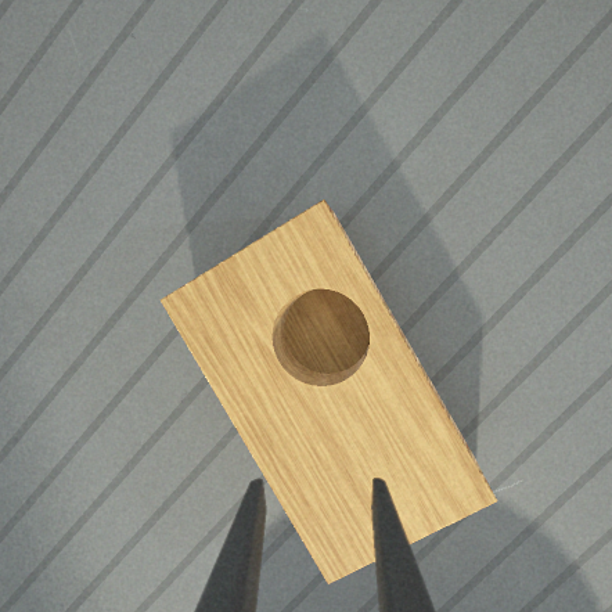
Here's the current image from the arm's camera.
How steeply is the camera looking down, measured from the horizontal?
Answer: About 81 deg
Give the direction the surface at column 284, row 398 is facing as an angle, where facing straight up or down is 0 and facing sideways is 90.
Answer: About 0 deg
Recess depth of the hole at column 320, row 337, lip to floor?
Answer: About 0.026 m
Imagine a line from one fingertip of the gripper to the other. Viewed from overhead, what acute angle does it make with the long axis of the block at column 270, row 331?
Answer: About 60 deg
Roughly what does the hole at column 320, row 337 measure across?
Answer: About 0.038 m
